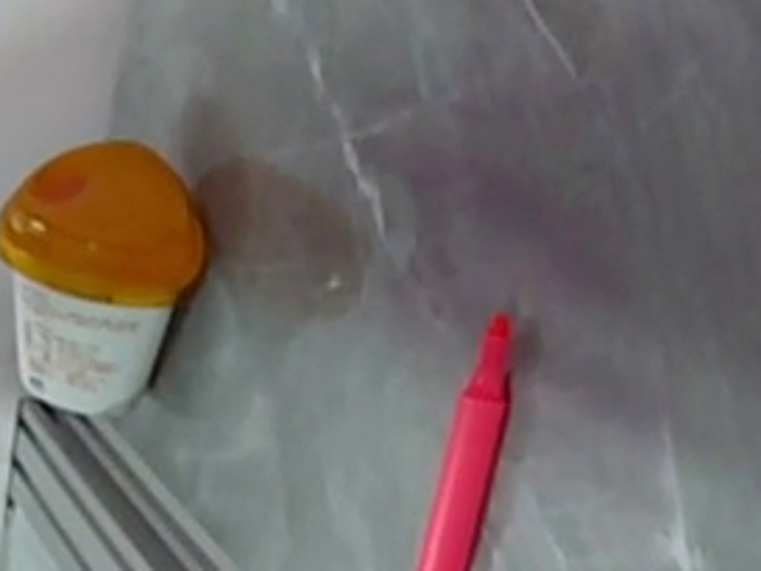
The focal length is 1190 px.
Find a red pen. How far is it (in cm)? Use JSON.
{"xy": [478, 427], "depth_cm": 36.5}
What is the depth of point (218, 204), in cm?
53.4
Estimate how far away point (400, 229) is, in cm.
41.9
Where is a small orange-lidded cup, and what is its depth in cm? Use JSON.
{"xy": [98, 232], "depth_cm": 49.9}
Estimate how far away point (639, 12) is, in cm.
32.9
